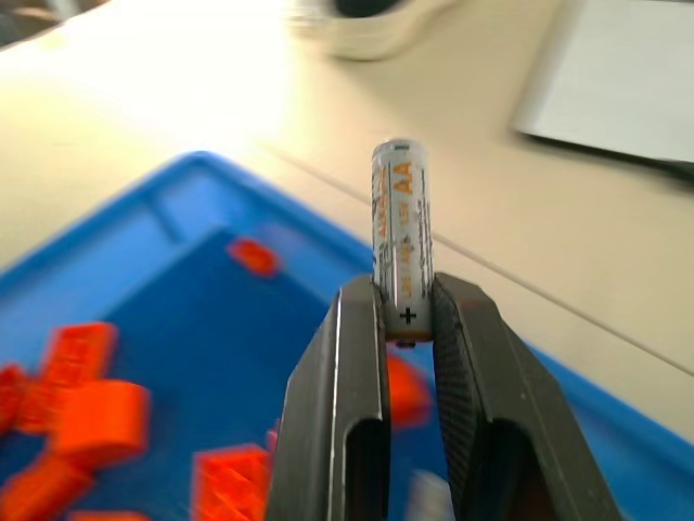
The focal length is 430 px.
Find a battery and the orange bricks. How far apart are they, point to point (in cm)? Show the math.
Battery: at (400, 233), depth ≈ 10.0 cm
Orange bricks: at (87, 406), depth ≈ 19.5 cm
Offset across the image ≈ 15.0 cm
Depth offset = 19.5 − 10.0 = 9.5 cm
Straight-line distance = √(offset across the image² + depth offset²) = √(15.0² + 9.5²) = 17.8 cm
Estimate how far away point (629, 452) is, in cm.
14.8
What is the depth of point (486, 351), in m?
0.07
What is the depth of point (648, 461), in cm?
14.4
